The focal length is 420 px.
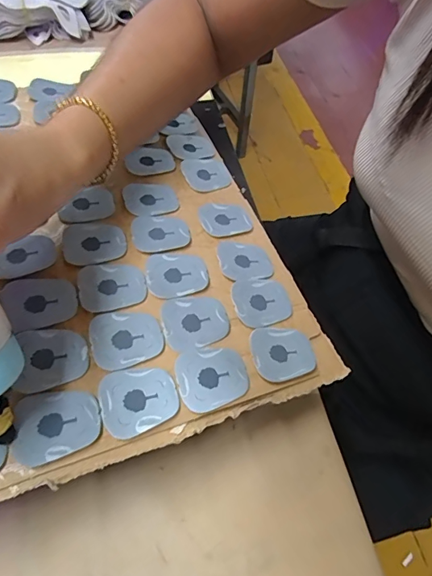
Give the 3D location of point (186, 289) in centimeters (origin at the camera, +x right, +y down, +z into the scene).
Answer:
(-1.9, 0.1, 26.4)

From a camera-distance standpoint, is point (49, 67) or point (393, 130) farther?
point (49, 67)

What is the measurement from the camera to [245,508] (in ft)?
0.77

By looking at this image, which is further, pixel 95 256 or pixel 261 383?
pixel 95 256

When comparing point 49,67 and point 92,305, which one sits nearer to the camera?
point 92,305

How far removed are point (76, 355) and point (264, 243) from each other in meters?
0.15

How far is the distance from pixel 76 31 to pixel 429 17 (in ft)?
1.43

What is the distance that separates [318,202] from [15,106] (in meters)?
1.30

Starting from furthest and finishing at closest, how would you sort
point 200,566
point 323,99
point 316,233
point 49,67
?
point 323,99, point 49,67, point 316,233, point 200,566

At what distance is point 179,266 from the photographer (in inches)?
10.80

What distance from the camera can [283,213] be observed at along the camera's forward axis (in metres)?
1.50

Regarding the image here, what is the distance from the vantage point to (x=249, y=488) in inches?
9.48

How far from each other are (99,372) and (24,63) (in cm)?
43.4

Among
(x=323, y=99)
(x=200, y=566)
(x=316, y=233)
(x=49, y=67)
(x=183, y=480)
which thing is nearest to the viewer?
(x=200, y=566)

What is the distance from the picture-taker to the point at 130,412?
21.5cm

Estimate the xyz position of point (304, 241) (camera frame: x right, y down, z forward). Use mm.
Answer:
(110, -57, 517)

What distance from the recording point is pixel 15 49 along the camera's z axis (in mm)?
498

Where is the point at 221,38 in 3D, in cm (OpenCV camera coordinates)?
(0.4, -18.9, 31.7)

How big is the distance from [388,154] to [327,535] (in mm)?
218

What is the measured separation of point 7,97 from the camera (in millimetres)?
353

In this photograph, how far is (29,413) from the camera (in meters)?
0.20

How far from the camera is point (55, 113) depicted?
9.65 inches
